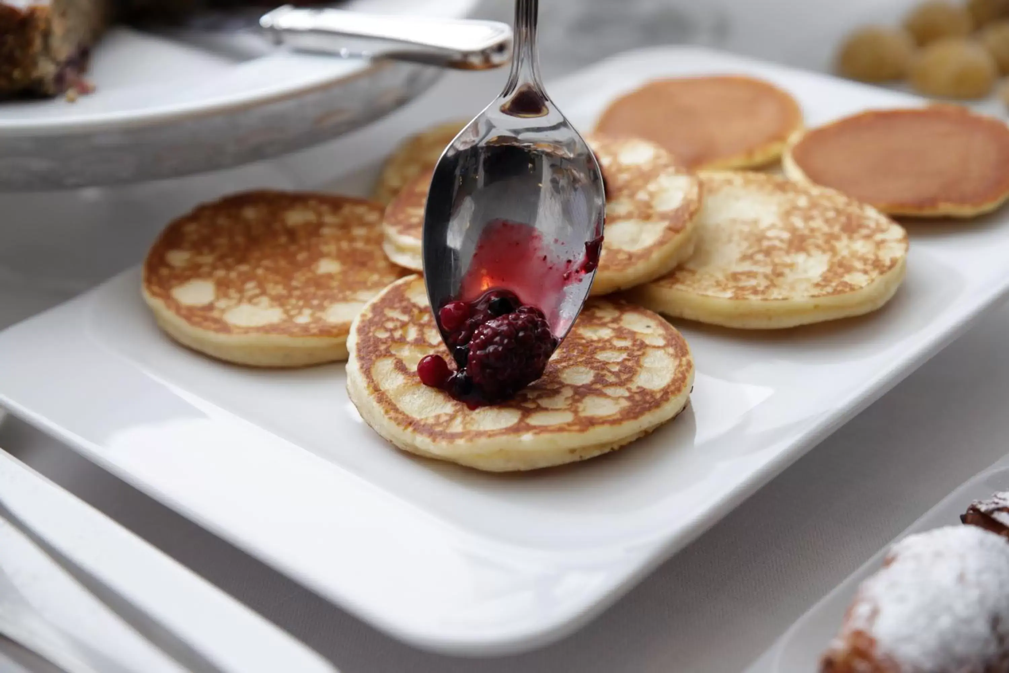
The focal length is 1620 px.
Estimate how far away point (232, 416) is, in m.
0.39
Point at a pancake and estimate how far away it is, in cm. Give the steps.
Pixel: (544, 416)
Edge pixels: (347, 382), (689, 388)
Size in pixels = √((689 - 347)² + (388 - 382)²) = 342 px
True size ≈ 7.9 cm
Depth = focal length × true size / size in pixels = 1620 × 7.9 / 342 = 37.4 cm
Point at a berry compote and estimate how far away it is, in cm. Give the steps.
Pixel: (489, 348)
Edge pixels: (425, 384), (545, 318)
Size in pixels = √((545 - 425)² + (384 - 318)²) = 137 px
True size ≈ 3.1 cm
Depth = focal length × true size / size in pixels = 1620 × 3.1 / 137 = 36.7 cm
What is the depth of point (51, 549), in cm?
34.6
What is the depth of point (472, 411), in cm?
36.6
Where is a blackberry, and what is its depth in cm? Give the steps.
Pixel: (510, 352)
Edge pixels: (477, 388), (543, 315)
Size in pixels = √((543 - 477)² + (388 - 315)²) = 98 px
True size ≈ 2.2 cm
Depth = focal length × true size / size in pixels = 1620 × 2.2 / 98 = 36.4 cm
